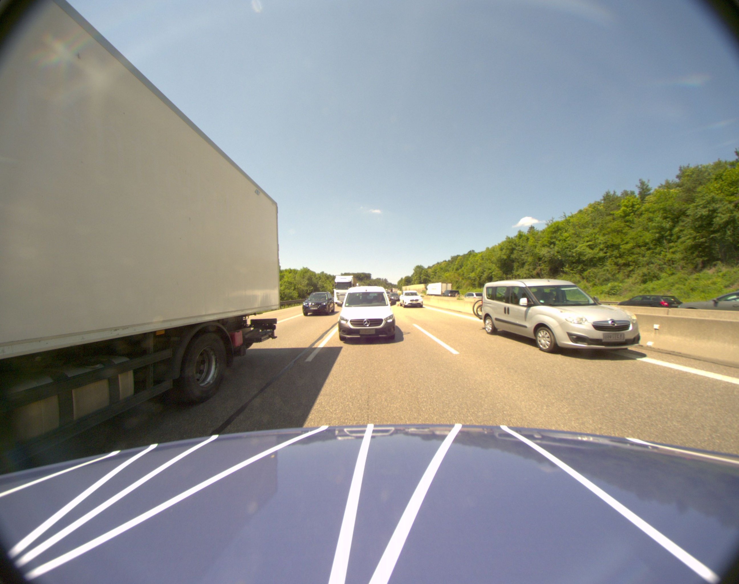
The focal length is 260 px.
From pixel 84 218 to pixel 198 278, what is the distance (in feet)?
5.00

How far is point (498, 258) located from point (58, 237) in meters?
77.0

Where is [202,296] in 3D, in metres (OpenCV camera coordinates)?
(-2.42, 0.02, 3.72)

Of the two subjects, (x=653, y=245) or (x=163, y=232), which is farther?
(x=653, y=245)

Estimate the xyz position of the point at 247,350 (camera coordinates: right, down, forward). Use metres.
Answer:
(-2.71, 1.21, 5.73)

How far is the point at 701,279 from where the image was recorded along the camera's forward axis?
26.8 metres

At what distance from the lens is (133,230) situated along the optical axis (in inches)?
105

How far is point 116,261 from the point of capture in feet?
8.19

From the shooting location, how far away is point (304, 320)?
641 inches

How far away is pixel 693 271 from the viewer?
28766 mm

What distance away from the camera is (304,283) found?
210 feet

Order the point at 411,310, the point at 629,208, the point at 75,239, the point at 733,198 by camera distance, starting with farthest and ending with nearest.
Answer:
the point at 629,208
the point at 733,198
the point at 411,310
the point at 75,239

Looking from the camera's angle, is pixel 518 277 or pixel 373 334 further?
pixel 518 277

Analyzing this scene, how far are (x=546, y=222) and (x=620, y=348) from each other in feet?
204

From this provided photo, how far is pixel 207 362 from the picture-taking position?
3921 millimetres

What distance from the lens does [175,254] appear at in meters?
3.25

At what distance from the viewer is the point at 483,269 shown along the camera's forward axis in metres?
77.6

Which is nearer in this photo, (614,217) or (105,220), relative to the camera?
(105,220)

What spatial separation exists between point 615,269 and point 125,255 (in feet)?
162

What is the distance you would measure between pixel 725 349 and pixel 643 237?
4249 centimetres

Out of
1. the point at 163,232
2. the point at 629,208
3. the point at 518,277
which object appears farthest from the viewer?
the point at 518,277

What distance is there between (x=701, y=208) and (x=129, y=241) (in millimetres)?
48903

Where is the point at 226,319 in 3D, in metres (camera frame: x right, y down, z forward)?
(-2.40, 0.41, 4.32)
